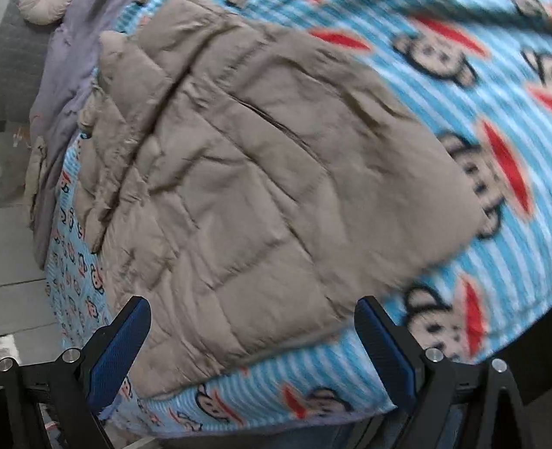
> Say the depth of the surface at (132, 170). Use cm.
33.2
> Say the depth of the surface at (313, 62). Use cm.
19.8
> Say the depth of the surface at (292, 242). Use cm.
20.0
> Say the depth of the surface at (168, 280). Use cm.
27.7
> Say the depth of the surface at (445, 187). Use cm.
15.0
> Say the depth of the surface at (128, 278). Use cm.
34.9
